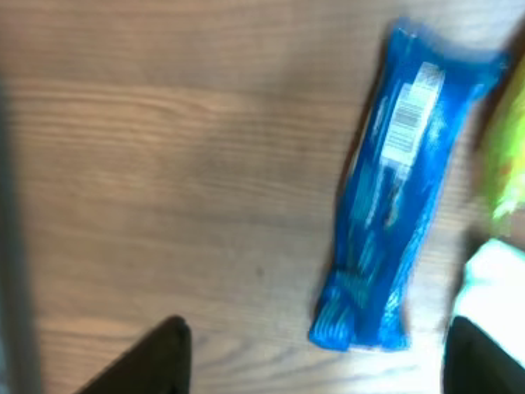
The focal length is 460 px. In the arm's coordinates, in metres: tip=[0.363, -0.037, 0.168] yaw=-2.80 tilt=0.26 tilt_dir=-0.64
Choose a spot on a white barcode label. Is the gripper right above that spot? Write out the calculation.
White barcode label: pixel (416, 97)
Spot straight below the gripper: (351, 177)
Gap right in the picture: about 0.030 m
Gap up in the picture: about 0.043 m
Picture right, in the arm's axes = (cos(yaw), sin(yaw)) = (cos(-2.80), sin(-2.80)) = (-0.942, -0.335)
Picture up, in the arm's axes = (-sin(yaw), cos(yaw)) = (0.335, -0.942)
Move = gap right * picture right + gap up * picture up = 0.030 * (-0.942, -0.335) + 0.043 * (0.335, -0.942) = (-0.014, -0.051) m
New position = tip + move = (0.363, -0.037) + (-0.014, -0.051) = (0.349, -0.088) m
Length of the move = sqrt((-0.014)^2 + (-0.051)^2) = 0.053 m
Lined up (within 0.02 m)? 0.053 >= 0.02, so no
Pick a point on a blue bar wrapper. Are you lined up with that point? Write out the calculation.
Blue bar wrapper: pixel (438, 76)
Spot straight below the gripper: (351, 177)
Gap right in the picture: about 0.039 m
Gap up in the picture: about 0.053 m
Picture right, in the arm's axes = (cos(yaw), sin(yaw)) = (cos(-2.80), sin(-2.80)) = (-0.942, -0.335)
Picture up, in the arm's axes = (-sin(yaw), cos(yaw)) = (0.335, -0.942)
Move = gap right * picture right + gap up * picture up = 0.039 * (-0.942, -0.335) + 0.053 * (0.335, -0.942) = (-0.019, -0.063) m
New position = tip + move = (0.363, -0.037) + (-0.019, -0.063) = (0.344, -0.100) m
Length of the move = sqrt((-0.019)^2 + (-0.063)^2) = 0.066 m
Lined up (within 0.02 m)? 0.066 >= 0.02, so no
